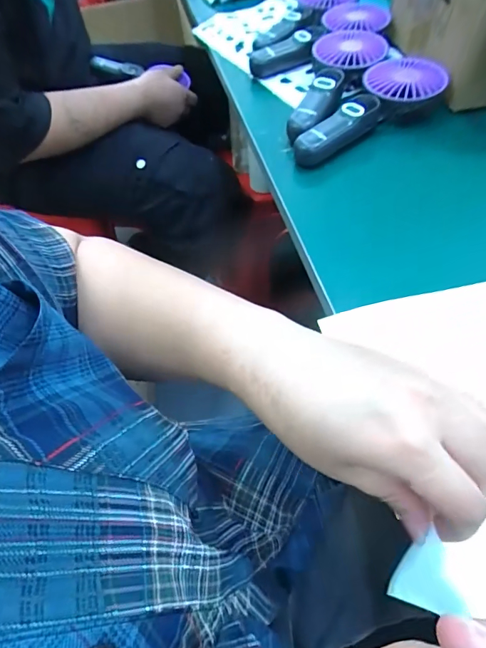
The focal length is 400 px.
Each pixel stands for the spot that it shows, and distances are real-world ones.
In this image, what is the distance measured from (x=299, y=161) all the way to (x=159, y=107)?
45.0 centimetres

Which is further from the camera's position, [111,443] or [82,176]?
[82,176]

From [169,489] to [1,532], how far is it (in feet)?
0.266

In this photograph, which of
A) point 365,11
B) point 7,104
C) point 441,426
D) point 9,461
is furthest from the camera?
point 7,104

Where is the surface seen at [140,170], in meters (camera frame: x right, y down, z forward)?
(-0.177, -0.263, 0.688)

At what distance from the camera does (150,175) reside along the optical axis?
0.687 m

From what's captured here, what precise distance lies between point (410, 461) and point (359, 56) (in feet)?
1.416

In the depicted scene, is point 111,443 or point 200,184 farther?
point 200,184

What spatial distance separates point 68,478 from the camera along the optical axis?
157 millimetres

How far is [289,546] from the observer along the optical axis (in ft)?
1.047

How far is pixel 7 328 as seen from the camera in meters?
0.186

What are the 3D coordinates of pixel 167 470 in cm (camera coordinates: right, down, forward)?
(-3.8, 7.4, 20.2)

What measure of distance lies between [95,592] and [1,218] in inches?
8.28

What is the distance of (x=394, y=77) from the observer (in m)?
0.421

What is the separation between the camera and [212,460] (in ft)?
1.182

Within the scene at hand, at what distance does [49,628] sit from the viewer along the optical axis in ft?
0.438

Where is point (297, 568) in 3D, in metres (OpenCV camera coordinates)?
(0.042, 0.188, 0.308)

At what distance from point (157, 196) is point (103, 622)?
0.644 meters

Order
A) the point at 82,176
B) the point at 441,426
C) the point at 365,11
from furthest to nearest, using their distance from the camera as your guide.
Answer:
the point at 82,176
the point at 365,11
the point at 441,426

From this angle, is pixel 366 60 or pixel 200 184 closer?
pixel 366 60

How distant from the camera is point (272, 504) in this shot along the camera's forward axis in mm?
338

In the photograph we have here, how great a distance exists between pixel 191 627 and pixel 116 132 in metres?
0.697

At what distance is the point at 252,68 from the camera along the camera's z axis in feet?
1.614
